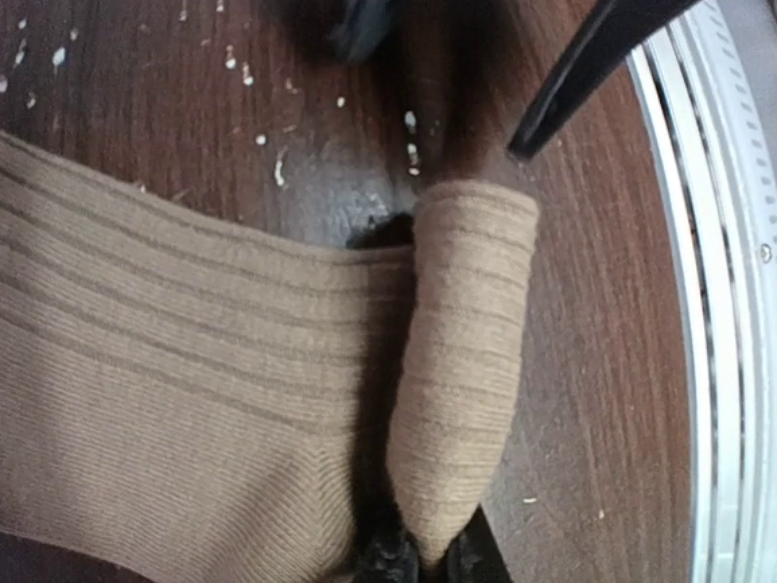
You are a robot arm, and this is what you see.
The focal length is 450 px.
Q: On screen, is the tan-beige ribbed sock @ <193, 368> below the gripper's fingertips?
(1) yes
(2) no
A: (2) no
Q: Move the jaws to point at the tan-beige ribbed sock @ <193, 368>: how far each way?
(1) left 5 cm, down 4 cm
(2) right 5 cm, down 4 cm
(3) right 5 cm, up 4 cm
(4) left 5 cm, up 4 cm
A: (4) left 5 cm, up 4 cm
